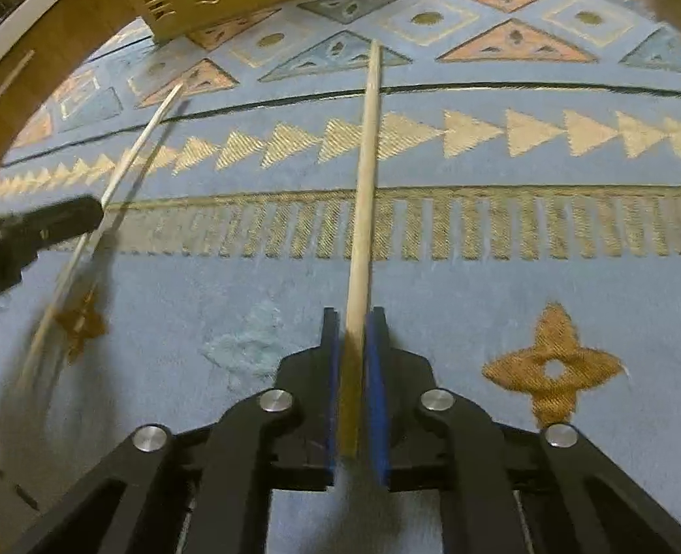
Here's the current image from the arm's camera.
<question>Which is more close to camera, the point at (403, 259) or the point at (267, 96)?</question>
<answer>The point at (403, 259).</answer>
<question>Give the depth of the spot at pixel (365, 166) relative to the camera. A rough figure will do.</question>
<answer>16 cm.</answer>
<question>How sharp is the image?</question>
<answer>Somewhat soft and grainy</answer>
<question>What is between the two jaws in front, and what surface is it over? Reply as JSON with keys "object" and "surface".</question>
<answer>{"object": "pale wooden stick", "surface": "blue patterned cloth"}</answer>
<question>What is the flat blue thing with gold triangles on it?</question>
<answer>It is a patterned cloth.</answer>
